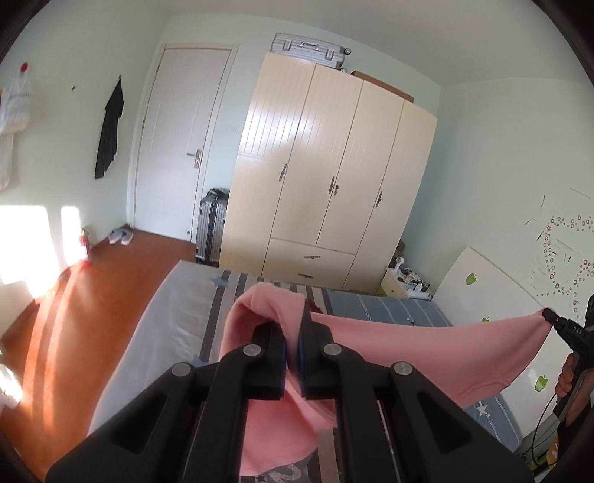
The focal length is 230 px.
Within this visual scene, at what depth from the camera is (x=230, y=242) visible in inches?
73.73

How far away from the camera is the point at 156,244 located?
7.163 feet

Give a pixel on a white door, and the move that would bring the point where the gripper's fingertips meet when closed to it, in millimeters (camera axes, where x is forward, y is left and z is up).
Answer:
(178, 149), offset (1884, 1180, 1014)

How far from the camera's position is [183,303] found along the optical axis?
1.014 metres

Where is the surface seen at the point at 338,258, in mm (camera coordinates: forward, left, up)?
(2006, -412, -130)

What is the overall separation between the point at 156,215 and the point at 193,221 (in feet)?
1.624

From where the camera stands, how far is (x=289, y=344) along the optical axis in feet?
0.283

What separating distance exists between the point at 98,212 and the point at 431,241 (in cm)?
334.9

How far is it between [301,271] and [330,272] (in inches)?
10.75

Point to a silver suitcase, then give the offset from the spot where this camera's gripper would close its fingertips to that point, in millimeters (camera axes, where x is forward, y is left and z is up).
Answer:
(210, 227), offset (1806, 730, 179)

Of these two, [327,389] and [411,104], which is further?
[411,104]

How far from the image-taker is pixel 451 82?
157.9 centimetres

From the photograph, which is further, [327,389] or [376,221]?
[376,221]

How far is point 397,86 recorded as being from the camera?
5.948 ft

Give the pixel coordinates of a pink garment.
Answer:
(427,346)

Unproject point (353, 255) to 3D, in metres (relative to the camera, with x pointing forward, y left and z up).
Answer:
(2.005, -0.550, -0.108)

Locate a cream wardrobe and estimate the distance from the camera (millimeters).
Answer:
(327,186), 1739 millimeters

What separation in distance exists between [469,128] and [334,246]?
1.836 meters

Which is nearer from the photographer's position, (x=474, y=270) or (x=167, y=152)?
(x=474, y=270)

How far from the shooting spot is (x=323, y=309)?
1278mm

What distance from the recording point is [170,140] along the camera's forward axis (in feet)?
6.464
